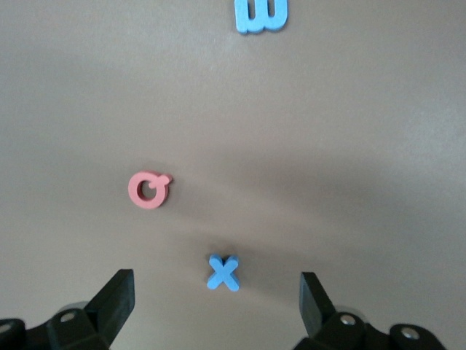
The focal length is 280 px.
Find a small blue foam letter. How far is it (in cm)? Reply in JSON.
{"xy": [263, 21], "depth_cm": 19.8}
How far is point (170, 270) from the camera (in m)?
0.262
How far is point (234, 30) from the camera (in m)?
0.209
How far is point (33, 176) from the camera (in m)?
0.253
